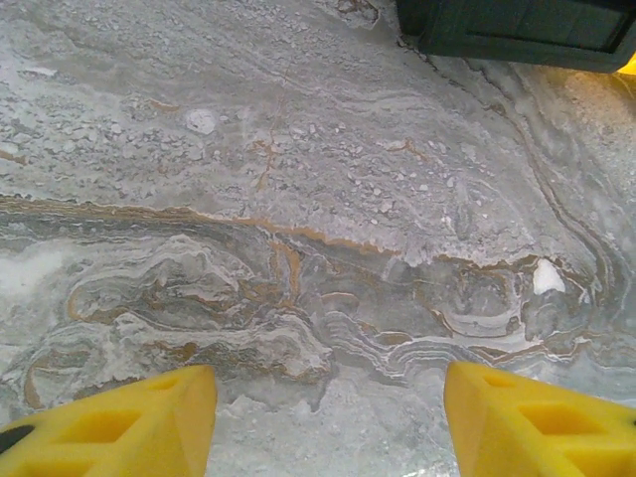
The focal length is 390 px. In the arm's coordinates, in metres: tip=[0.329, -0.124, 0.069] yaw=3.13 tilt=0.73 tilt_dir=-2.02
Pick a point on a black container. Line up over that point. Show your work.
Black container: at (588, 35)
Spot straight below the gripper: (275, 363)
Offset right in the picture ≈ 0.136 m
Offset up in the picture ≈ 0.145 m
Picture right, in the arm's axes = (cos(yaw), sin(yaw)) = (cos(3.13), sin(3.13)) = (-1.000, 0.012)
Picture up, in the arm's axes = (-sin(yaw), cos(yaw)) = (-0.012, -1.000)
Move = offset right * picture right + offset up * picture up = 0.136 * (-1.000, 0.012) + 0.145 * (-0.012, -1.000) = (-0.138, -0.143) m
Goal = tip + move = (0.329, -0.124) + (-0.138, -0.143) = (0.191, -0.267) m
Distance to move = sqrt((-0.138)^2 + (-0.143)^2) = 0.199 m
Lined up already (within 0.02 m)? 0.199 >= 0.02, so no
